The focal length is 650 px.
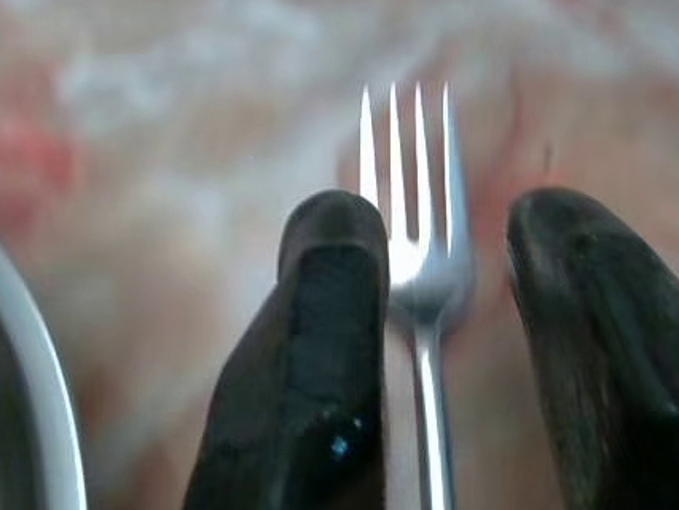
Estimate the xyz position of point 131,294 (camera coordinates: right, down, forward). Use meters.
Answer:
(-0.044, 0.008, 0.138)

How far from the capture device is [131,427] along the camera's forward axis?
118mm

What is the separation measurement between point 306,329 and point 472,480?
0.157 feet

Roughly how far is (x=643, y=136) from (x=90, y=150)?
141mm

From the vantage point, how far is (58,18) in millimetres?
200

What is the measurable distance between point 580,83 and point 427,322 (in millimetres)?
91

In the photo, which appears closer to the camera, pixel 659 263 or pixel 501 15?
pixel 659 263

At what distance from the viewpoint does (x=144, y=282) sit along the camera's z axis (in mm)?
139

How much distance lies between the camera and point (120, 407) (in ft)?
0.40

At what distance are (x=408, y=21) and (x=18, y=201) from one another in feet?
0.39

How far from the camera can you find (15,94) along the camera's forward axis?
0.592 ft

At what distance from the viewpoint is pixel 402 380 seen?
0.368ft

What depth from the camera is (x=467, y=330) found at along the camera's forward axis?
0.12m

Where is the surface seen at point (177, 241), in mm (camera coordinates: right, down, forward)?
(-37, -3, 146)

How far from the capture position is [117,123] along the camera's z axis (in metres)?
0.17

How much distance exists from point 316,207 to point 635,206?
0.271 feet

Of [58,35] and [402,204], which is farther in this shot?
[58,35]

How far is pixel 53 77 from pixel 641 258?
170 mm

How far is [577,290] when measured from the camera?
0.229 ft

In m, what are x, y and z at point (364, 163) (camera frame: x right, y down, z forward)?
(0.006, -0.022, 0.155)

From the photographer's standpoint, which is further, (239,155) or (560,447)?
(239,155)

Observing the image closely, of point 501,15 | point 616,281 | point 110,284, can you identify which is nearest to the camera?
point 616,281

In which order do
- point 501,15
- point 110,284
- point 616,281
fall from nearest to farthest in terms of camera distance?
point 616,281, point 110,284, point 501,15
